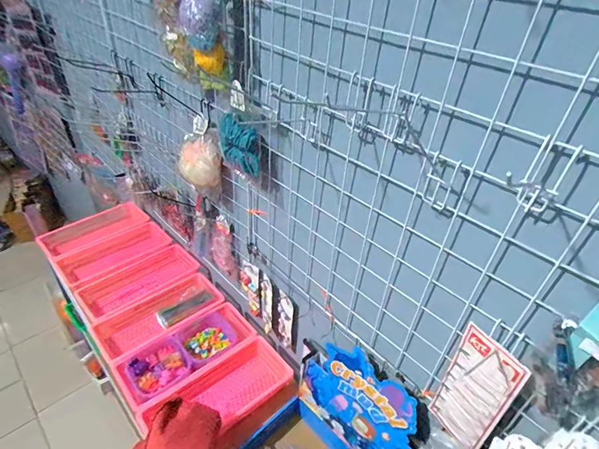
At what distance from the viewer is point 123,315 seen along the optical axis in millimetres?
944

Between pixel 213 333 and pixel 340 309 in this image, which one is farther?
pixel 213 333

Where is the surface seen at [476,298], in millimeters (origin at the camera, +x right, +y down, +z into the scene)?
(223, 93, 475)

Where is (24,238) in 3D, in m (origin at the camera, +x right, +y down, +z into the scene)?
(-1.526, 0.079, 2.095)

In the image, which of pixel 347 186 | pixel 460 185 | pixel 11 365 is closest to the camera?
pixel 460 185

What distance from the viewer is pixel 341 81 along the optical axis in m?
0.510

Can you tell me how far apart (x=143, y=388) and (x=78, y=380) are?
37.41 inches

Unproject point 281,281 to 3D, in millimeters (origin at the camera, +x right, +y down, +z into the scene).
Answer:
(-40, 125, 822)

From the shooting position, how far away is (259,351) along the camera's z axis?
888 mm

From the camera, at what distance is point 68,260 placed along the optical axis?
1.085 meters

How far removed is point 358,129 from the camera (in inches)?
19.87

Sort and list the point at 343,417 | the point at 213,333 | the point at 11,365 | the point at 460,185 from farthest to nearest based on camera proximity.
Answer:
1. the point at 11,365
2. the point at 213,333
3. the point at 343,417
4. the point at 460,185

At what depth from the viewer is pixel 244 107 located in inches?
25.35

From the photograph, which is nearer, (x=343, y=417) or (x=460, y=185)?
(x=460, y=185)

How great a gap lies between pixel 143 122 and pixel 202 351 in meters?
0.616

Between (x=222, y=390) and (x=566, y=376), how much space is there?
0.663 m

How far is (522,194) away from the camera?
37.0 centimetres

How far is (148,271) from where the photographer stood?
42.71 inches

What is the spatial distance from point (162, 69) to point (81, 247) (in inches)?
24.10

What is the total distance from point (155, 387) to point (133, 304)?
0.252m

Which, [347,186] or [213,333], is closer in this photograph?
[347,186]

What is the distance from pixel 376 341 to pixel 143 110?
80.0 cm

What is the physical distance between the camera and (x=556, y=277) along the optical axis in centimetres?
39.3
